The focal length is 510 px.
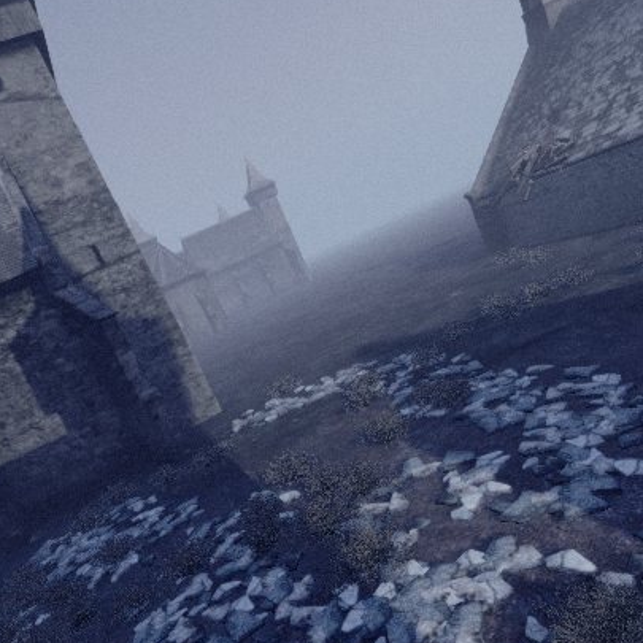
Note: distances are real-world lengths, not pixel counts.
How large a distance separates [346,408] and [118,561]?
628cm

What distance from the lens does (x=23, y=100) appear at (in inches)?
666

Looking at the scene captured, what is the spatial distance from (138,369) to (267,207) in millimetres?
66846

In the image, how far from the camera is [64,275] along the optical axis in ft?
49.3

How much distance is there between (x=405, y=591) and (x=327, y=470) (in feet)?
11.7

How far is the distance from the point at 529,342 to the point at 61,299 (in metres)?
12.7

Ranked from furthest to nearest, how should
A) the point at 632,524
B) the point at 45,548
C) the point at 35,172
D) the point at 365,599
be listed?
the point at 35,172 > the point at 45,548 > the point at 365,599 > the point at 632,524

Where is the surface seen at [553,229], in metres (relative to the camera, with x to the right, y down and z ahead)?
(9.93, -3.79, 23.33)

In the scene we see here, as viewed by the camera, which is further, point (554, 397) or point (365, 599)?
point (554, 397)

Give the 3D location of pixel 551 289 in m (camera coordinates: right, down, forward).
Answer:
(6.81, -0.83, 15.87)

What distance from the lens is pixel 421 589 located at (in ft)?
18.2

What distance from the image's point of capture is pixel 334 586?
6319 millimetres

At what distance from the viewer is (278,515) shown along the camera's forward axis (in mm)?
8069

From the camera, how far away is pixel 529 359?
11.2 metres

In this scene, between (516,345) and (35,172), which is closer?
(516,345)

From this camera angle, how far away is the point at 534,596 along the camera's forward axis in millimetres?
4981

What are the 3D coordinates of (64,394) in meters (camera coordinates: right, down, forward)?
(-7.86, 2.26, 14.85)

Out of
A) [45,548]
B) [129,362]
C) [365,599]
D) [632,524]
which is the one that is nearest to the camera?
[632,524]

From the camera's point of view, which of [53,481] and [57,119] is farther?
[57,119]

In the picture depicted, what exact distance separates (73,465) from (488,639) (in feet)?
45.5

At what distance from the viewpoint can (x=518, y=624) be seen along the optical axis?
15.5 feet

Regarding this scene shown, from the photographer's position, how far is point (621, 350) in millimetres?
9802

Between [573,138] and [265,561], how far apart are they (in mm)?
20546
